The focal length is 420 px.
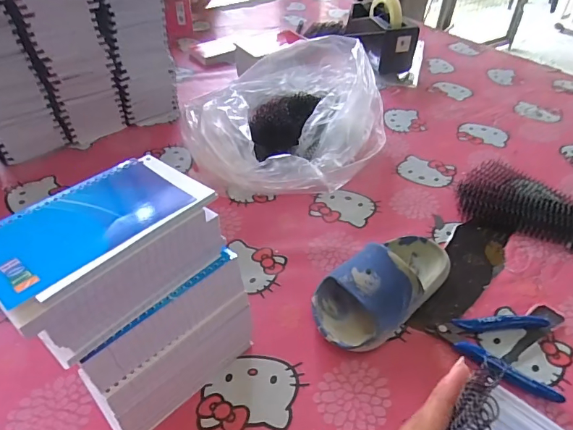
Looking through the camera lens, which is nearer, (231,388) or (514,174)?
(231,388)

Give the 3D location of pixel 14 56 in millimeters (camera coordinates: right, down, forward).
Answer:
(-356, -206, 550)

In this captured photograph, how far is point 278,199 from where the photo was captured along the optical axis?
57.9 centimetres

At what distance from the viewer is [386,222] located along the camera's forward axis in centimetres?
54.2

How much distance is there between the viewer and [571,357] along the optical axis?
40.4cm

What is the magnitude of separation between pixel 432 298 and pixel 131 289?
0.309 m

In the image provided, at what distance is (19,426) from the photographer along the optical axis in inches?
13.65

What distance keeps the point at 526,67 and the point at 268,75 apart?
62.2cm

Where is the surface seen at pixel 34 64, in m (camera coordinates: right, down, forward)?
(-0.339, -0.203, 0.566)

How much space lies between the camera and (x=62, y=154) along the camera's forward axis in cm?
64.6

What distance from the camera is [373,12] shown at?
897 millimetres

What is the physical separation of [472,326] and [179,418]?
0.292 metres

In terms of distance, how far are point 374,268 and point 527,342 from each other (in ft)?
0.546

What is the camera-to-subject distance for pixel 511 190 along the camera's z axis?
1.938 ft

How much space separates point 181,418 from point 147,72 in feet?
1.737

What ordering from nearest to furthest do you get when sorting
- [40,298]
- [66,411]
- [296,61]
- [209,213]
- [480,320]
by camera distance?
[40,298], [209,213], [66,411], [480,320], [296,61]

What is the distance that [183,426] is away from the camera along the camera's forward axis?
34.9 centimetres

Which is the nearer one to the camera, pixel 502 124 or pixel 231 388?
pixel 231 388

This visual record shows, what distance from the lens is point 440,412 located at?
0.768 ft

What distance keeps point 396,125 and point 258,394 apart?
525 mm

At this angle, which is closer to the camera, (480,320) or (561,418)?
(561,418)

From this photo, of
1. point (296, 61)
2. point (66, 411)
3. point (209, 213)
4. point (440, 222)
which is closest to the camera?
point (209, 213)

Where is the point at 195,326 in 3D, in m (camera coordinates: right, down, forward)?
(-0.072, 0.089, 0.334)
